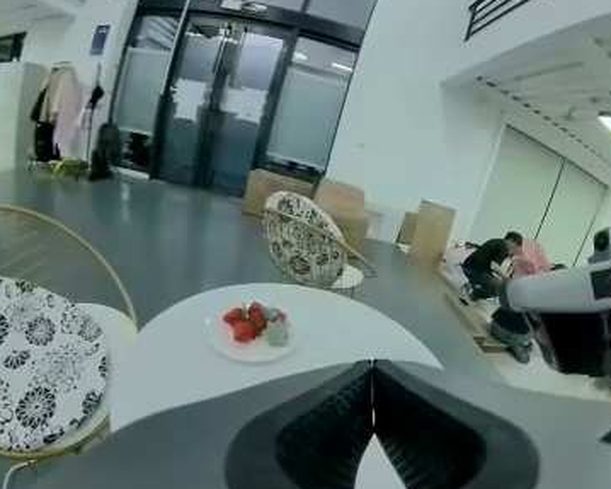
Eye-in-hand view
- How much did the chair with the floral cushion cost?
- The photo doesn't show the chair's price, so I can't tell.
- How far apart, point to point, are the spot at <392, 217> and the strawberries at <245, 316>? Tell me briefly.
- Best guess: 3.27 meters.
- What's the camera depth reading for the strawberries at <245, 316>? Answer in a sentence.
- The camera is 0.40 meters from the strawberries at <245, 316>.
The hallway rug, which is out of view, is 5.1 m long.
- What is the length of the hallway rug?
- 5.1 m
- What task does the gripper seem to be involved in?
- It seems to be getting ready to pick up something from the plate on the table.
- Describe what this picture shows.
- A dark gripper faces a round white table holding a plate of red and pale green items, with floral-cushioned chairs around it, glass doors and cardboard boxes behind, and people crouching near the floor on the right.
